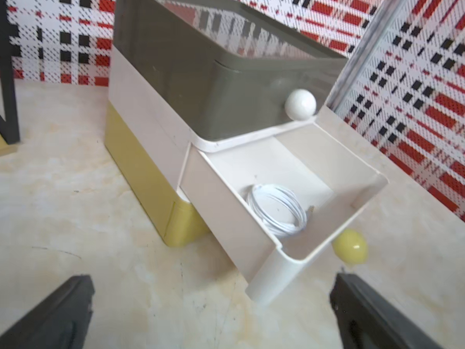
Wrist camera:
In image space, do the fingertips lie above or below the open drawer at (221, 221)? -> below
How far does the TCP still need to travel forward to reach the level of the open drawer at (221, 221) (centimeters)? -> approx. 10.3 centimeters
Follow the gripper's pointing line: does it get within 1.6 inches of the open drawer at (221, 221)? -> nope
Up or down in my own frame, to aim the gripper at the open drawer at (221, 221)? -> down
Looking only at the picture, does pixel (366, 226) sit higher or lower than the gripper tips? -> higher
